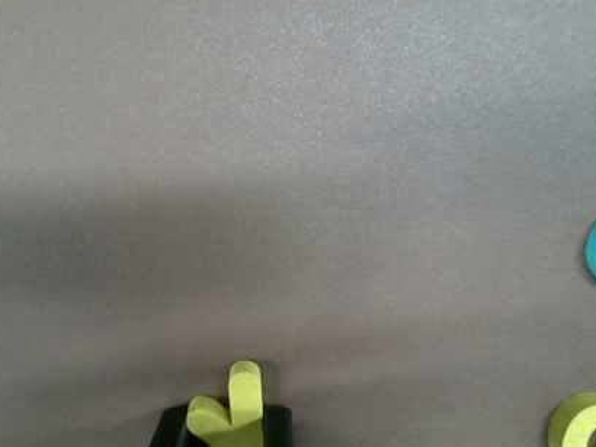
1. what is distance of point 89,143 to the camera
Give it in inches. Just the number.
5.6
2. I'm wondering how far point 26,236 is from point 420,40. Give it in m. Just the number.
0.114
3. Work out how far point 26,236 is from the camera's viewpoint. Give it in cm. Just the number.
14.2
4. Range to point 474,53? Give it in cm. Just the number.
15.0
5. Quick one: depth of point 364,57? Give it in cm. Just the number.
14.7
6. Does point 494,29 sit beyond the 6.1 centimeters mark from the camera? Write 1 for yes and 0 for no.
1
